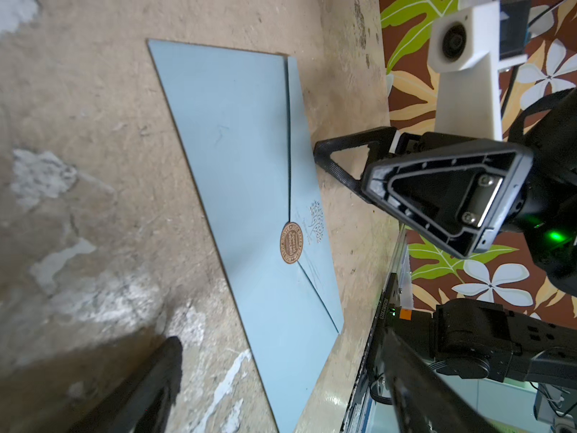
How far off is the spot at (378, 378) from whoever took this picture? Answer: About 12.7 inches.
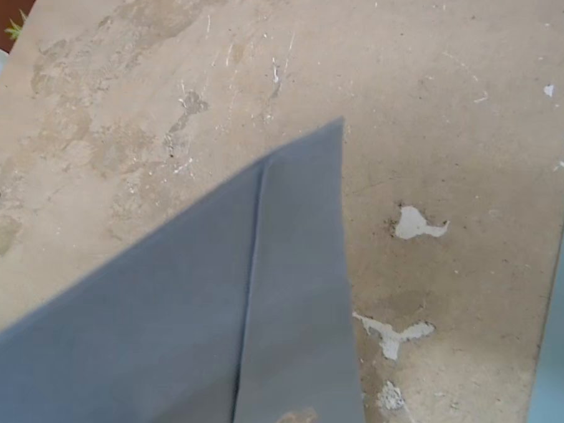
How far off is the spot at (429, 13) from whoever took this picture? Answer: About 12.9 inches.
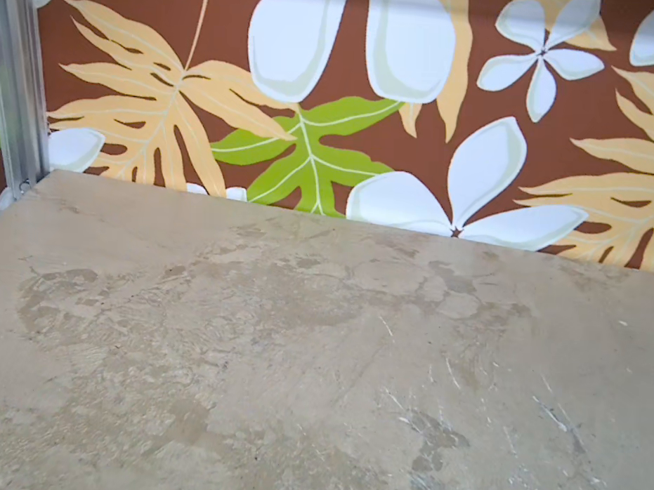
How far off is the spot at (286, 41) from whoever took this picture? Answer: About 18.2 inches.
